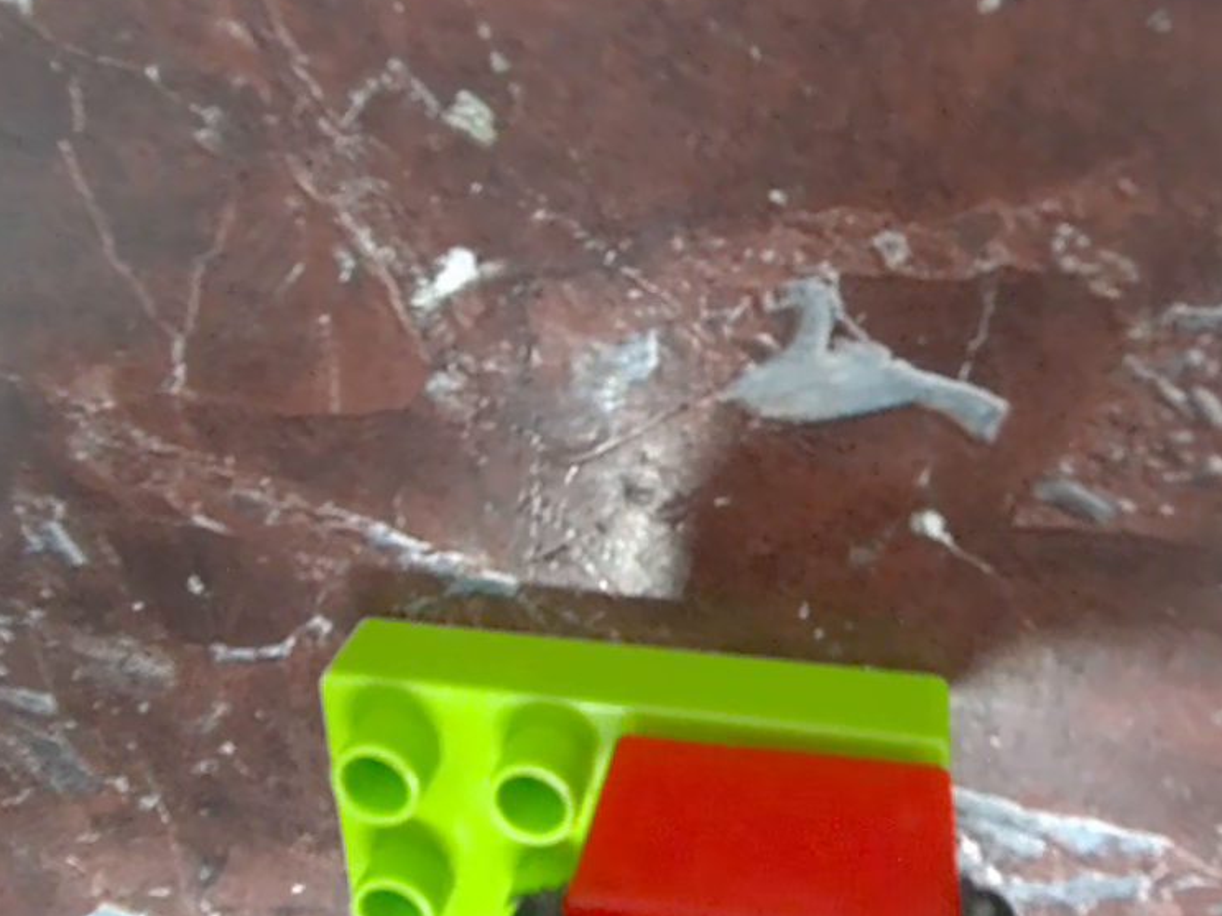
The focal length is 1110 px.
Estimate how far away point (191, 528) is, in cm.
12.2
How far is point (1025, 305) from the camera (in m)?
0.100
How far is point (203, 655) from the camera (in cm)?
12.7
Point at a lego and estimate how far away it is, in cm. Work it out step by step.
Pixel: (477, 724)
Opposite edges: (335, 792), (947, 717)
Span in pixels = √((947 - 335)² + (792 - 717)²) = 617 px
Actual span ≈ 6.2 cm
Distance = focal length × actual span / span in pixels = 1110 × 6.2 / 617 = 11.2 cm
